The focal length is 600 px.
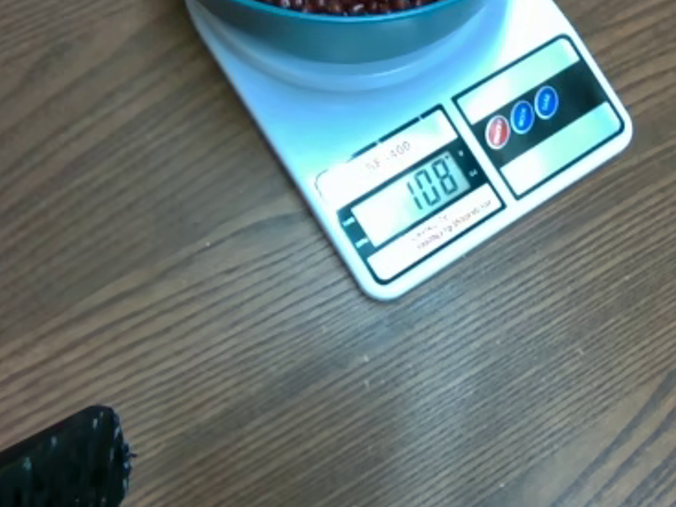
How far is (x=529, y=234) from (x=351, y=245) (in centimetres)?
8.6

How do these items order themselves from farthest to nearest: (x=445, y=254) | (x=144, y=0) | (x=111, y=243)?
(x=144, y=0) > (x=111, y=243) > (x=445, y=254)

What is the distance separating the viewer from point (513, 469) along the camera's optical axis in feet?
0.836

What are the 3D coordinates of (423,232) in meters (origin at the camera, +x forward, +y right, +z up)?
(0.259, 0.038, 0.009)

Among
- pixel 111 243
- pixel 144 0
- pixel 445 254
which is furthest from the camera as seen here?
pixel 144 0

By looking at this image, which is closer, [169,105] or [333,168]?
[333,168]

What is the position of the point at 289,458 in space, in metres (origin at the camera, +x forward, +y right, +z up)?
(0.259, -0.019, -0.086)

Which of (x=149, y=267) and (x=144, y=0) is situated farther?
(x=144, y=0)

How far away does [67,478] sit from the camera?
8.8cm

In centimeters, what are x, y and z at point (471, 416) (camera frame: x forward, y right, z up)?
(26.0, 5.9, -7.2)

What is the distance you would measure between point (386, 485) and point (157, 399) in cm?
10.4

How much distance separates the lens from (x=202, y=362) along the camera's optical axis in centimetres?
26.8

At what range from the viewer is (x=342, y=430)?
0.855 feet

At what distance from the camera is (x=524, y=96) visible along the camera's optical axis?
266 mm

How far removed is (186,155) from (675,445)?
0.261m

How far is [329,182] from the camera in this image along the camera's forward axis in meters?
0.261

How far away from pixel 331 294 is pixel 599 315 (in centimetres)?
12.5

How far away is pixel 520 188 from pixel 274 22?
13.1cm

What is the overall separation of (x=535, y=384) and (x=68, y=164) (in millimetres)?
234

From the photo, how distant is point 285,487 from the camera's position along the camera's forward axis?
0.257 m

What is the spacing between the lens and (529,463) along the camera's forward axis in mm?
255

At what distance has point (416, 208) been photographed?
26.0 centimetres

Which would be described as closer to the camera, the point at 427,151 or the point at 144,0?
the point at 427,151
